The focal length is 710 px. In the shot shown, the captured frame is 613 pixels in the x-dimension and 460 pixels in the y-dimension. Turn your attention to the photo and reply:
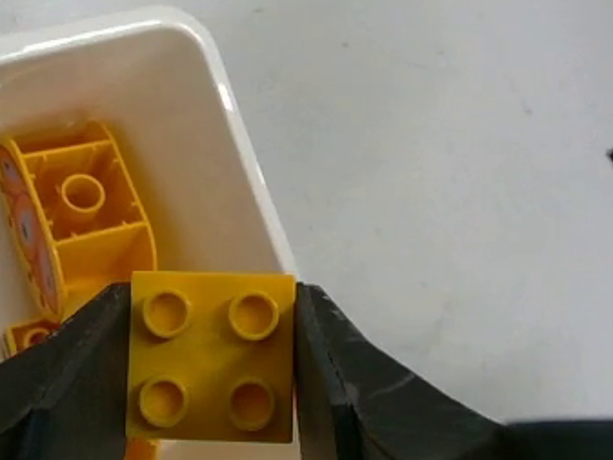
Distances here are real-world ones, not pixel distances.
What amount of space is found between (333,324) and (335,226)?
20.1 cm

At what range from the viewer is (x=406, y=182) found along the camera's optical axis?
347 millimetres

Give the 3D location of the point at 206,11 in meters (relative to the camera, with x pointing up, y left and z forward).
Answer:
(0.093, 0.043, 0.300)

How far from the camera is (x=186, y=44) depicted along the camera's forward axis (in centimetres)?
18.8

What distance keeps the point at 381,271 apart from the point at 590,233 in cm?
15.5

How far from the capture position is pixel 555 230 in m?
0.401

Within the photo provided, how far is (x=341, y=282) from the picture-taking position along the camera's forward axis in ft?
1.041

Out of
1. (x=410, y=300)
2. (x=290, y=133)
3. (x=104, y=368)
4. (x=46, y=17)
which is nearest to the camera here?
(x=104, y=368)

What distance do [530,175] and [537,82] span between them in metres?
0.057

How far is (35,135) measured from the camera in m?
0.218

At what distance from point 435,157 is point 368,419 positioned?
291mm

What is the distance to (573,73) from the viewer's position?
43.2cm

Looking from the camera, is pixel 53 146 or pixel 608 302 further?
pixel 608 302

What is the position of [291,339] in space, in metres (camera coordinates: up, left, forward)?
(-0.021, 0.003, 0.135)

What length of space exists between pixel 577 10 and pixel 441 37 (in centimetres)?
12.3

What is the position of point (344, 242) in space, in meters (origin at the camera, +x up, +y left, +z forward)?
(-0.006, -0.017, 0.322)

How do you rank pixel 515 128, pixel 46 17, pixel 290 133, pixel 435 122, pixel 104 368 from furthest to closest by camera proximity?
1. pixel 515 128
2. pixel 435 122
3. pixel 290 133
4. pixel 46 17
5. pixel 104 368

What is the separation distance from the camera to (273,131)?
309 millimetres

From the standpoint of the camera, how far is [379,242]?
1.090 ft

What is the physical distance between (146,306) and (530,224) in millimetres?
299

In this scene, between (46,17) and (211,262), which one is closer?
(211,262)

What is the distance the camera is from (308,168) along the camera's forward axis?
12.47 inches

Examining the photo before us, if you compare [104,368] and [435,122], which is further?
[435,122]
